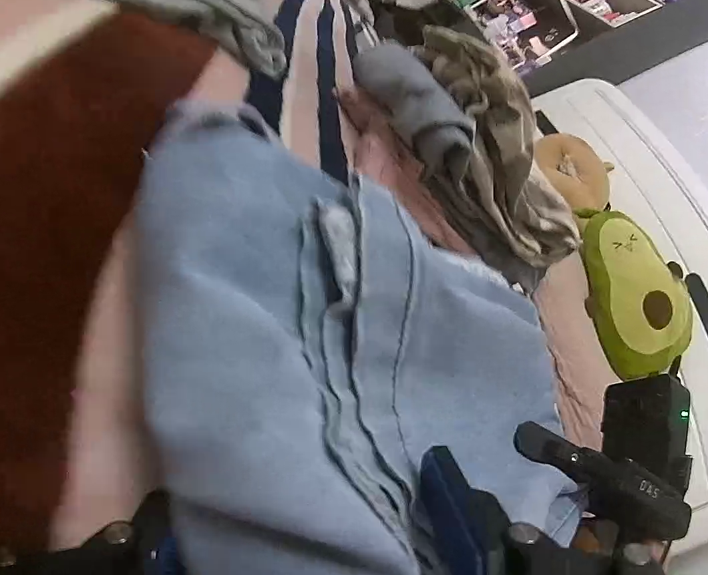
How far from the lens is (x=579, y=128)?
1.198 meters

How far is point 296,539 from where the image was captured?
68 millimetres

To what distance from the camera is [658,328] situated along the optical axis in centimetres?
69.0

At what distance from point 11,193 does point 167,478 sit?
0.097 m

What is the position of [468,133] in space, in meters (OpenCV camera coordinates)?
(0.094, -0.129, 0.312)

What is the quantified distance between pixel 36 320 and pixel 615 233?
37.80 inches

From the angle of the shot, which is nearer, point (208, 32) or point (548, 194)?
point (208, 32)

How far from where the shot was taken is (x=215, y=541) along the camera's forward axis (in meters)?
0.068

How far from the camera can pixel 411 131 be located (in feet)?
1.034

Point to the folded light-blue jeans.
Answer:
(326,378)

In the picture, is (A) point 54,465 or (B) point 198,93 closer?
(A) point 54,465

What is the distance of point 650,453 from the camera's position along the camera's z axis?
0.220 m

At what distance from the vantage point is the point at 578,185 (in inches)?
39.76

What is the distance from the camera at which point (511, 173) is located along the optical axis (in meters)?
0.350

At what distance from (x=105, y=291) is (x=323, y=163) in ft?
0.683

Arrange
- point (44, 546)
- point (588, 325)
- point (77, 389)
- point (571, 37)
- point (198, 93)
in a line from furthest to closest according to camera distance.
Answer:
point (571, 37), point (588, 325), point (198, 93), point (77, 389), point (44, 546)

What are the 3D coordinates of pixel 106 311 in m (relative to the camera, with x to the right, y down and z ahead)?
(-0.071, 0.005, 0.103)

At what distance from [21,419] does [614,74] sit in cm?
190.5
